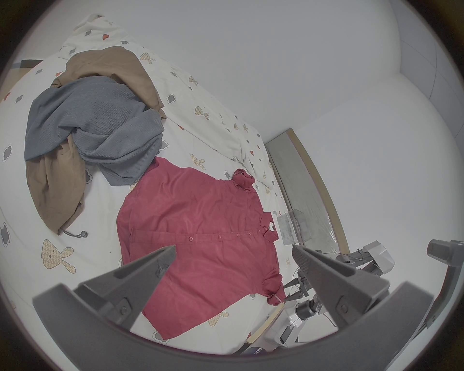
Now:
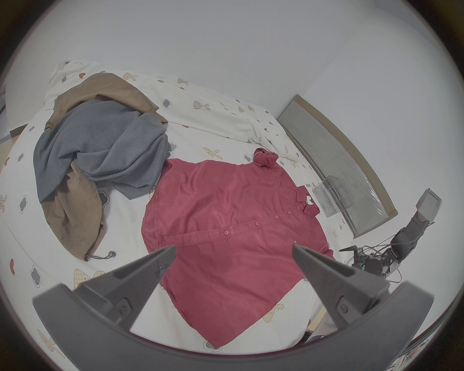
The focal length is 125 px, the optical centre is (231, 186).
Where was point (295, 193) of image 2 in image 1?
[260, 217]
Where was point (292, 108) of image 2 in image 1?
[282, 139]
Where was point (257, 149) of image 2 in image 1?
[238, 169]
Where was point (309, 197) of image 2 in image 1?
[272, 223]
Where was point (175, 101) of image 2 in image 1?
[179, 99]
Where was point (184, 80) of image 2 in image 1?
[195, 80]
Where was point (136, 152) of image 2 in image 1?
[132, 146]
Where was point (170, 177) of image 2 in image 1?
[154, 175]
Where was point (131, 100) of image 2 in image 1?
[142, 91]
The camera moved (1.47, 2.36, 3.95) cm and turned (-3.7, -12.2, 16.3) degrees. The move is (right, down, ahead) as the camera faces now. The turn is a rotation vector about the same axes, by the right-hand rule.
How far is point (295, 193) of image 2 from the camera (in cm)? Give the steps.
Match in image 1: (260, 217)
Lens distortion: small
With the camera's turn undone = (260, 217) rotated by (3.7, 12.2, -16.3) degrees = (296, 197)
Parallax in y = 197 - 193 = 4 px, too small to triangulate
Depth: about 57.6 cm
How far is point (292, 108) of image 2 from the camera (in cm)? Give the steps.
Match in image 1: (282, 139)
Lens distortion: too large to triangulate
Depth: about 117.1 cm
